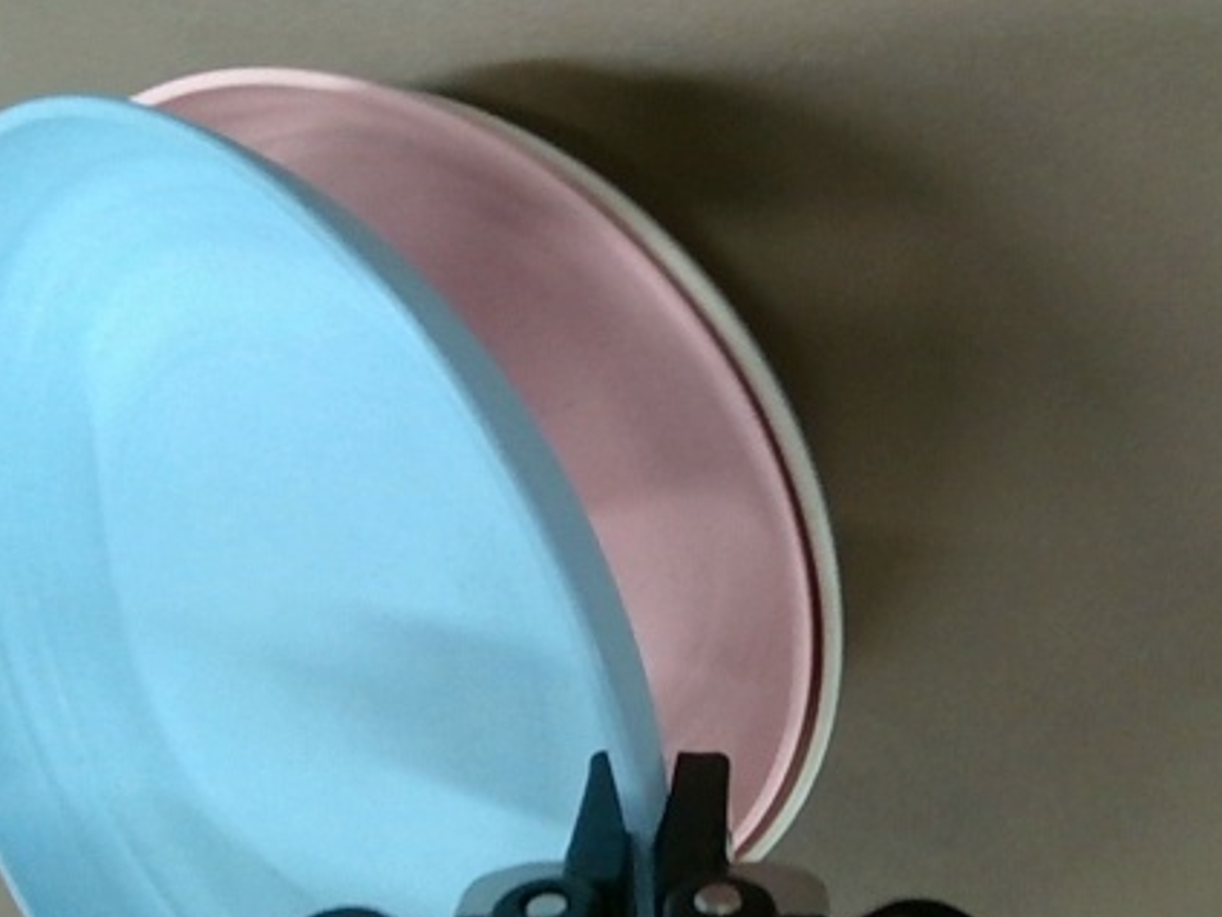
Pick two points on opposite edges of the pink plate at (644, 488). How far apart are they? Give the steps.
Real size ≈ 14.1 cm
Edges: (332, 76), (834, 705)
Size in pixels = √((834 - 332)² + (705 - 76)²) = 805 px
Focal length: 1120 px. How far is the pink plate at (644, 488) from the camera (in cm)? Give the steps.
Distance from the camera = focal length × real size / size in pixels = 1120 × 14.1 / 805 = 19.6 cm
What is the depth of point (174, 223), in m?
0.16
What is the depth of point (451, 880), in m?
0.19
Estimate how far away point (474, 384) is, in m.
0.13
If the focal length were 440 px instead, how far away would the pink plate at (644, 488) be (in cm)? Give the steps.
Distance from the camera = focal length × real size / size in pixels = 440 × 14.1 / 805 = 7.7 cm
